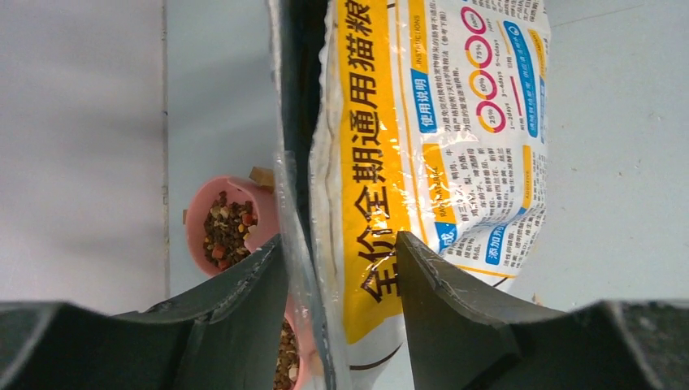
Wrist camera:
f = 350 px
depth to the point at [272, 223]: 41.5 cm.
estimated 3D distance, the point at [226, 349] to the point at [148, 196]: 56.9 cm.
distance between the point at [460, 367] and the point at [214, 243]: 42.7 cm.
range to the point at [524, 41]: 20.3 cm.
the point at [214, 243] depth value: 44.7 cm.
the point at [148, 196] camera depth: 55.5 cm.
